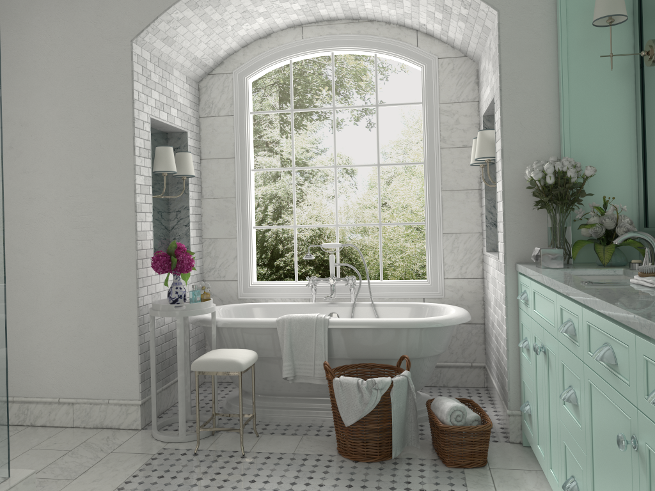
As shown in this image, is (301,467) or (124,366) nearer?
(301,467)

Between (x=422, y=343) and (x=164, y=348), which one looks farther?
(x=164, y=348)

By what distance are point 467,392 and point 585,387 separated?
8.79ft

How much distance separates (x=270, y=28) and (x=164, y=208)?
1.82 meters

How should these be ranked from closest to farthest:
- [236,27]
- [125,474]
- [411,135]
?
[125,474] → [236,27] → [411,135]

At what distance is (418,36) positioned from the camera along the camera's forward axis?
4877 mm

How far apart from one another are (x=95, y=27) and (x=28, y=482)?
2956mm

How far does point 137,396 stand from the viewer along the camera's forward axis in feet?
13.1

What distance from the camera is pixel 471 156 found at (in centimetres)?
481

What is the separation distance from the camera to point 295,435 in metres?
3.82

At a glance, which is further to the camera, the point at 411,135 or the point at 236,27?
the point at 411,135

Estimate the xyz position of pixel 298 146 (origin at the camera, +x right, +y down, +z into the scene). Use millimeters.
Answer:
(-527, -1357, 10256)

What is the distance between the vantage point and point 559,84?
353cm

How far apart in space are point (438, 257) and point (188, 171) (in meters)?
2.23

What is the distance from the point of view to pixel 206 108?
5184 mm

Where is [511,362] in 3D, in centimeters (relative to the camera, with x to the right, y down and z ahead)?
(117, 89, 359)

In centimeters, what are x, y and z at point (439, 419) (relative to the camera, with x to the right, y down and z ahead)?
(66, 116, 334)

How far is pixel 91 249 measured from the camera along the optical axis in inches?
160

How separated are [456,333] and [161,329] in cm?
242

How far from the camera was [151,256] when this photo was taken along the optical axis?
420cm

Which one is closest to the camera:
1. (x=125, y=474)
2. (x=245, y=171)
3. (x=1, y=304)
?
(x=1, y=304)

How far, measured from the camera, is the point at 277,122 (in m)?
10.3

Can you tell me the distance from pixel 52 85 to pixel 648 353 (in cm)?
408
